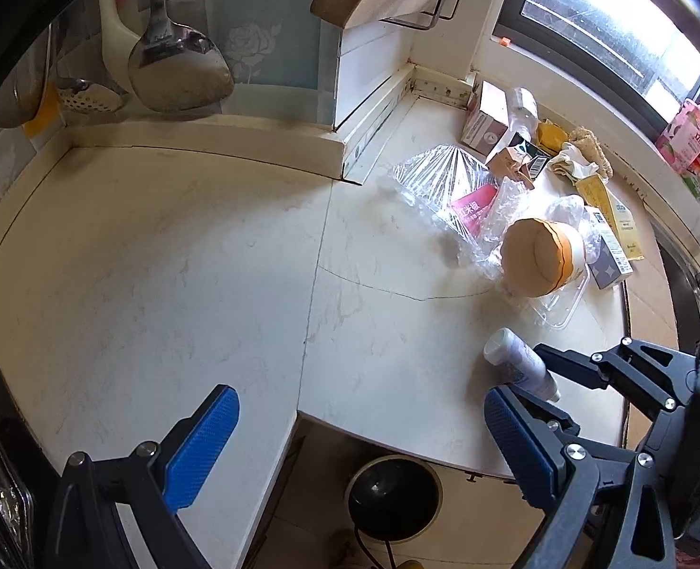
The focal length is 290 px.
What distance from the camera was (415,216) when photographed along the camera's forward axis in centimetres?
23.6

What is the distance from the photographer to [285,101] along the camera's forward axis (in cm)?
20.4

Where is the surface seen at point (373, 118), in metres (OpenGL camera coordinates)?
(0.022, 0.170, -0.263)

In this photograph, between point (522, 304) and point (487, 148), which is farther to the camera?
point (487, 148)

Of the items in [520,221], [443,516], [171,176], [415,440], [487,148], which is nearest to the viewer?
[415,440]

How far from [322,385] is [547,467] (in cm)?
13.2

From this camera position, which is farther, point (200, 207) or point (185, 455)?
point (200, 207)

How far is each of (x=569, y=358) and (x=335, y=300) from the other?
0.526 ft

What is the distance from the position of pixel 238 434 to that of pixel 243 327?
69mm

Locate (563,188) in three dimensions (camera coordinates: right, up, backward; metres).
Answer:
(0.281, 0.134, -0.298)

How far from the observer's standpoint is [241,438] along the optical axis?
14.6 cm

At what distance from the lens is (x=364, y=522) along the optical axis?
57.6 centimetres

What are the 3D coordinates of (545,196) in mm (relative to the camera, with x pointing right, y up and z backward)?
(231, 109, -280)

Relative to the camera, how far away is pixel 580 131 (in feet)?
0.99

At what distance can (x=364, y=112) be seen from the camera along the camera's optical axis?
0.25 m

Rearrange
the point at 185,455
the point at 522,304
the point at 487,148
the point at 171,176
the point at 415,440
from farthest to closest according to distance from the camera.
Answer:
1. the point at 487,148
2. the point at 171,176
3. the point at 522,304
4. the point at 415,440
5. the point at 185,455

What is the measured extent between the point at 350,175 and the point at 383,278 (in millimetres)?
108

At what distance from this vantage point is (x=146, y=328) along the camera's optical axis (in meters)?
0.17

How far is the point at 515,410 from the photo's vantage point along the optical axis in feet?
0.27

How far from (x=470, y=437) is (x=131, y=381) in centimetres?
23.1

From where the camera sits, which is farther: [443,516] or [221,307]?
[443,516]

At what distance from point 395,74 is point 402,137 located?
113 millimetres

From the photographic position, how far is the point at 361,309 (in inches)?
7.55
